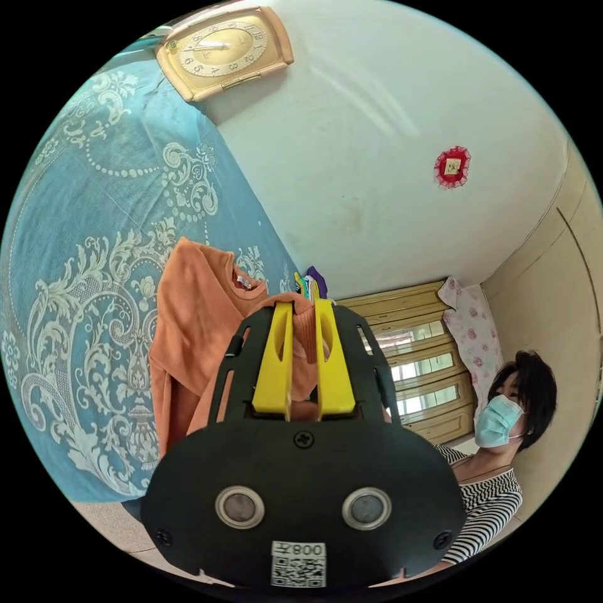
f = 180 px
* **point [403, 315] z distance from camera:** 7 feet
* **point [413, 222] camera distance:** 4 feet
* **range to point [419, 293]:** 7 feet
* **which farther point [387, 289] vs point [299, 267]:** Point [387, 289]
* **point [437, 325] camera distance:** 6 feet
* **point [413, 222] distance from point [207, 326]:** 5 feet
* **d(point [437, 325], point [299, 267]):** 6 feet
